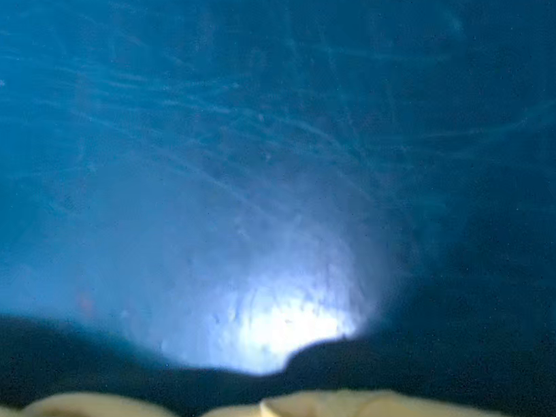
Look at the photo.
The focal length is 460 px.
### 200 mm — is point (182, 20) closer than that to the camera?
yes

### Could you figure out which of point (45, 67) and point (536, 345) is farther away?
point (45, 67)

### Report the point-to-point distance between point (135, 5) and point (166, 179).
32 mm

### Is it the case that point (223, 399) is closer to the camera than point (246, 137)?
no

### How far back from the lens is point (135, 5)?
89 mm

